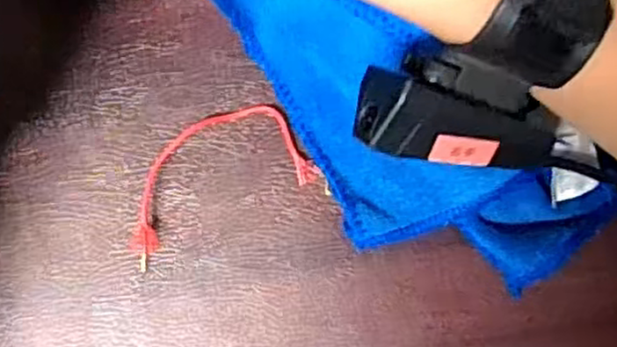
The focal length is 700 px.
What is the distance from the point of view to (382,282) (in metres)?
0.334

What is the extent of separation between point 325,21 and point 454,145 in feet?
0.307

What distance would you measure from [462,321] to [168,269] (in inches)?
5.39

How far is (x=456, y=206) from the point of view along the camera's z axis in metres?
0.321

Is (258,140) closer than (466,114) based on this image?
No

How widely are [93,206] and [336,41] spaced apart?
14.0cm

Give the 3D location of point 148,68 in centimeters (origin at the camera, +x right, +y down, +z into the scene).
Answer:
(-8.0, -5.2, 33.7)

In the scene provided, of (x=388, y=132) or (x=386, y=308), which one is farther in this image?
(x=386, y=308)

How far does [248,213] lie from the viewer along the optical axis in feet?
1.089

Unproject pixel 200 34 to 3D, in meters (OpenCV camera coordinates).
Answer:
(-0.054, -0.069, 0.339)

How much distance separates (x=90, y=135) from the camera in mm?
333

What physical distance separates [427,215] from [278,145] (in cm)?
7.5

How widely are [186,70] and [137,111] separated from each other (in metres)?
0.031

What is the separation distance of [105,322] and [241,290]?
66mm

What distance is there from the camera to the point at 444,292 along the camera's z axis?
334 millimetres

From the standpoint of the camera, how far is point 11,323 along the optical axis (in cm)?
32.5

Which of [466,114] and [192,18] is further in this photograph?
[192,18]

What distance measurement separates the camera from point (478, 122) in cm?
26.2

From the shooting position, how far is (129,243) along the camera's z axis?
0.329m

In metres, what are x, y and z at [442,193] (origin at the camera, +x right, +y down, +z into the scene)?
(0.058, 0.008, 0.322)

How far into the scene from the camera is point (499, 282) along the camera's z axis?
1.092ft
